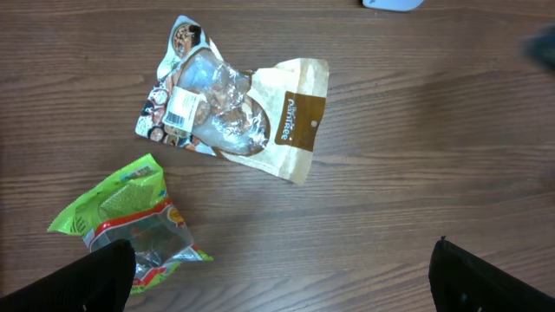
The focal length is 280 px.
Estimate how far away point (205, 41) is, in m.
0.341
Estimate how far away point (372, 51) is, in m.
0.416
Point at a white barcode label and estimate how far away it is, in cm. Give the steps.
Pixel: (179, 111)
Opposite edges: (176, 127), (188, 91)
Size in pixels = √((188 − 176)² + (127 − 91)²) = 38 px
True size ≈ 4.5 cm
Distance = focal length × true size / size in pixels = 280 × 4.5 / 38 = 33.2 cm
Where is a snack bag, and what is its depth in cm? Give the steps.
Pixel: (126, 211)
Opposite edges: (97, 186), (153, 285)
Size in pixels = √((153 − 97)² + (285 − 186)²) = 114 px
True size ≈ 12.8 cm
Distance = focal length × true size / size in pixels = 280 × 12.8 / 114 = 31.4 cm
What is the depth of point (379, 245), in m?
0.405
